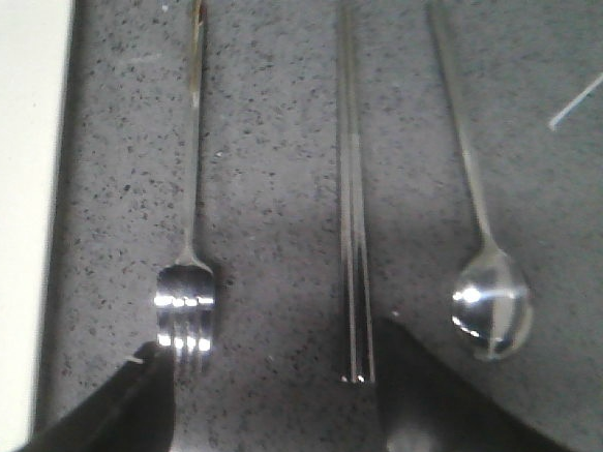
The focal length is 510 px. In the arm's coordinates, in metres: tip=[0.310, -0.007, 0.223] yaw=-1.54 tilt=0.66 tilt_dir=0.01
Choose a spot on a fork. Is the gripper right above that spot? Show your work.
Fork: at (185, 283)
Going straight down, the gripper lands at: (278, 385)
Offset right in the image ~ -0.041 m
Offset up in the image ~ 0.044 m
Image right, in the arm's axes = (cos(yaw), sin(yaw)) = (cos(-1.54), sin(-1.54)) = (0.031, -1.000)
Image up, in the arm's axes = (-sin(yaw), cos(yaw)) = (1.000, 0.031)
Move = offset right * image right + offset up * image up = -0.041 * (0.031, -1.000) + 0.044 * (1.000, 0.031) = (0.043, 0.042) m
Goal = tip + move = (0.310, -0.007) + (0.043, 0.042) = (0.353, 0.035) m
Length of the move = sqrt(0.043**2 + 0.042**2) = 0.060 m
Lined up (within 0.02 m)? 0.060 >= 0.02, so no
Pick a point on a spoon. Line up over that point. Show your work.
Spoon: at (491, 297)
Going straight down, the gripper lands at: (278, 385)
Offset right in the image ~ 0.098 m
Offset up in the image ~ 0.037 m
Image right, in the arm's axes = (cos(yaw), sin(yaw)) = (cos(-1.54), sin(-1.54)) = (0.031, -1.000)
Image up, in the arm's axes = (-sin(yaw), cos(yaw)) = (1.000, 0.031)
Move = offset right * image right + offset up * image up = 0.098 * (0.031, -1.000) + 0.037 * (1.000, 0.031) = (0.040, -0.097) m
Goal = tip + move = (0.310, -0.007) + (0.040, -0.097) = (0.350, -0.104) m
Length of the move = sqrt(0.040**2 + (-0.097)**2) = 0.105 m
Lined up before the move (within 0.02 m)? 0.105 >= 0.02, so no
